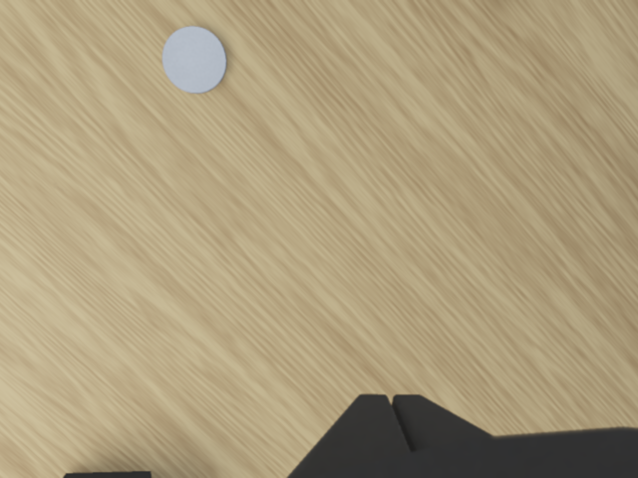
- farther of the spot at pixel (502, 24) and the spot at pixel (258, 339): the spot at pixel (258, 339)
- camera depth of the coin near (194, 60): 162 millimetres
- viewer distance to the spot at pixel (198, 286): 180 millimetres
